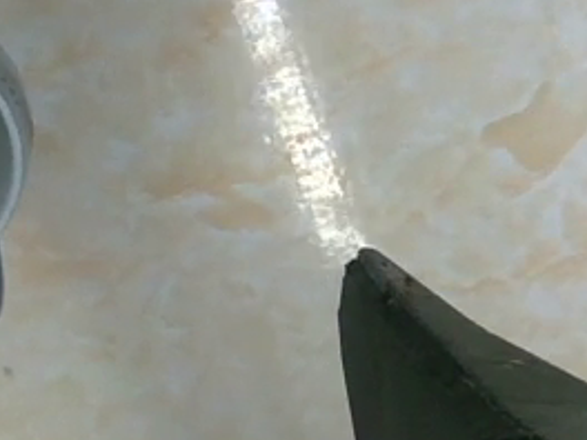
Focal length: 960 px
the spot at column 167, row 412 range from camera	0.379 m.
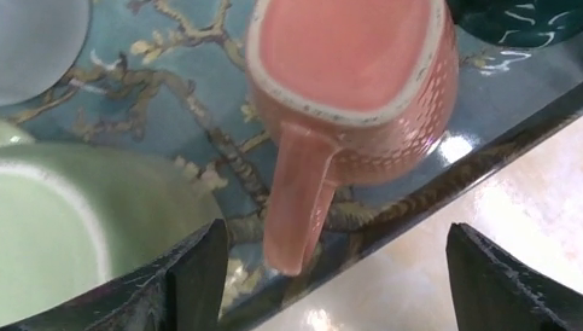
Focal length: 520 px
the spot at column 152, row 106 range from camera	0.257 m.
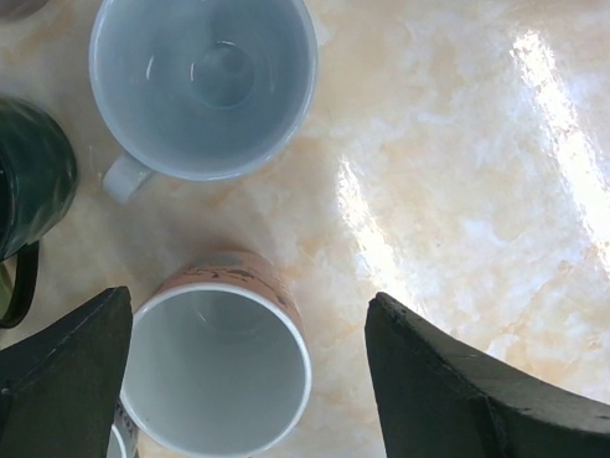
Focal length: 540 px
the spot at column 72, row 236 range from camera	0.305 m.
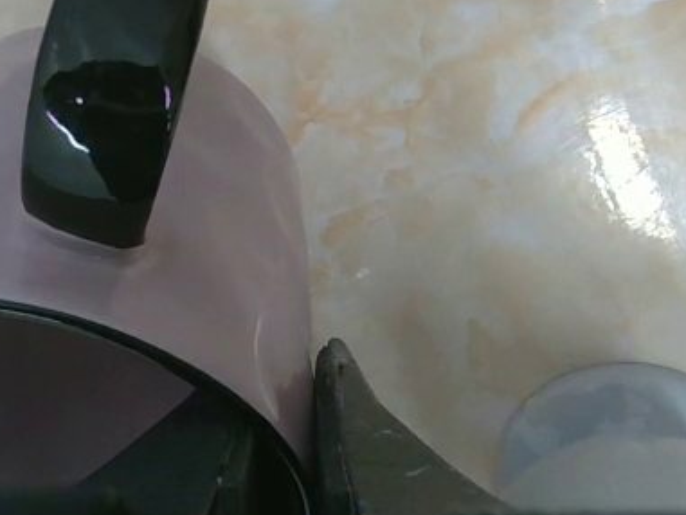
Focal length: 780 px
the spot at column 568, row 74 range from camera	0.180 m.
